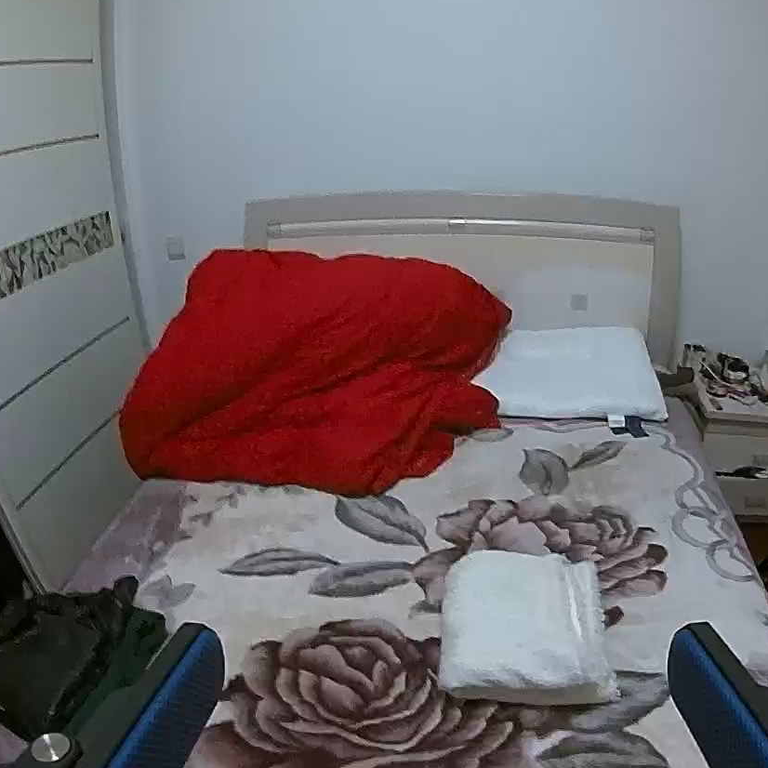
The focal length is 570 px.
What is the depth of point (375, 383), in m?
1.350
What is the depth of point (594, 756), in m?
0.709
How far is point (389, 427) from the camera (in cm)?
130.3
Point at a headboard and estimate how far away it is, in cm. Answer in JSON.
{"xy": [457, 228], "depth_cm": 167.0}
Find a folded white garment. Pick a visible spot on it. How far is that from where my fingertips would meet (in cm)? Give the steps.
Where the fingertips would meet: at (445, 607), depth ≈ 13.1 cm
Folded white garment: at (525, 626), depth ≈ 85.2 cm
Ahead = object depth − fingertip depth = 85.2 − 13.1 = 72.1 cm
Right of the fingertips ≈ 12.3 cm
Down from the fingertips ≈ 22.4 cm
Total distance = √(ahead² + right² + down²) = √(72.1² + 12.3² + 22.4²) = 76.5 cm
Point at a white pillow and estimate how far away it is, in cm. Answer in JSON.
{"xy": [574, 377], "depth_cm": 159.9}
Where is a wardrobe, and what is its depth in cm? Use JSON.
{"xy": [9, 203], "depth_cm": 116.3}
